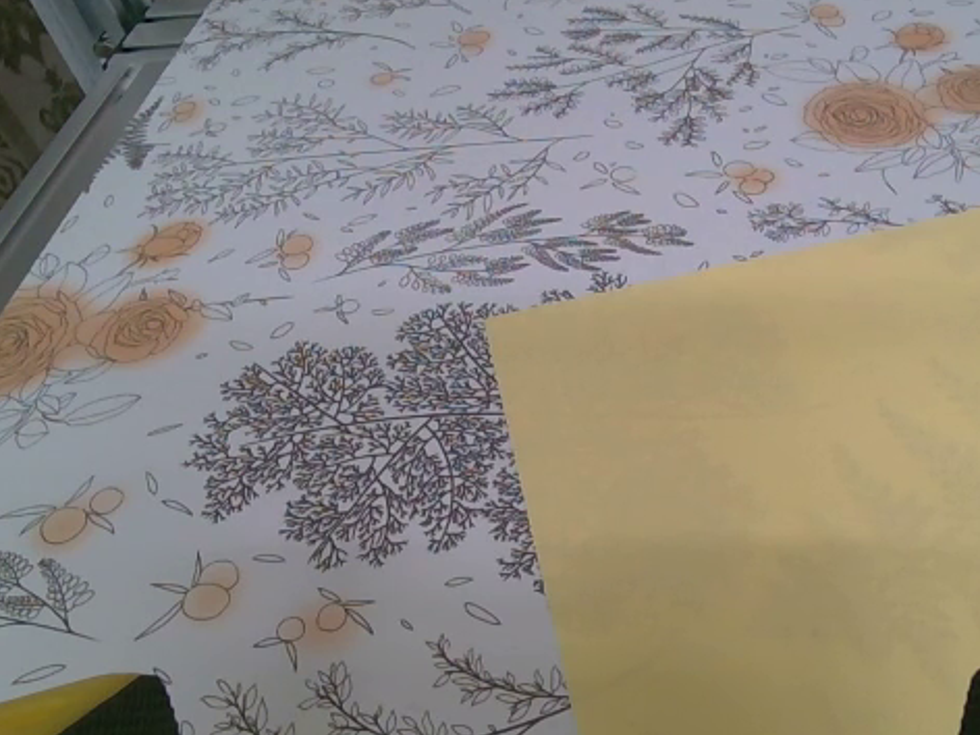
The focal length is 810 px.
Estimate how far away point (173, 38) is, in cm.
39.0
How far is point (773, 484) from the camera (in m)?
0.187
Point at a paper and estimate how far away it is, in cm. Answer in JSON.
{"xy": [841, 476], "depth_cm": 18.6}
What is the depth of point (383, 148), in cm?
28.8
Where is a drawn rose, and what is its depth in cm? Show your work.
Location: (868, 117)
Edge pixels: (804, 116), (924, 116)
Apparent span = 924 − 804 = 120 px
True span ≈ 3.9 cm
Depth = focal length × true span / apparent span = 810 × 3.9 / 120 = 26.3 cm
